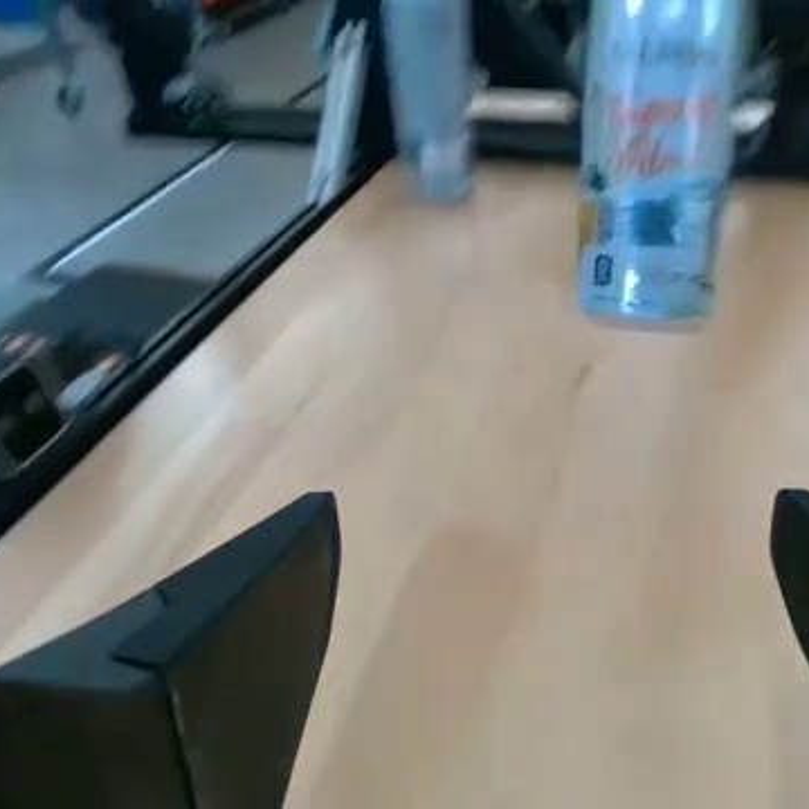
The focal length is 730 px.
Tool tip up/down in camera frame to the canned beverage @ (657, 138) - up
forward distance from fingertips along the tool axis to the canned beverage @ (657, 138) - 0.19 metres
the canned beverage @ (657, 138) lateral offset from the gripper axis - right: 0.05 metres
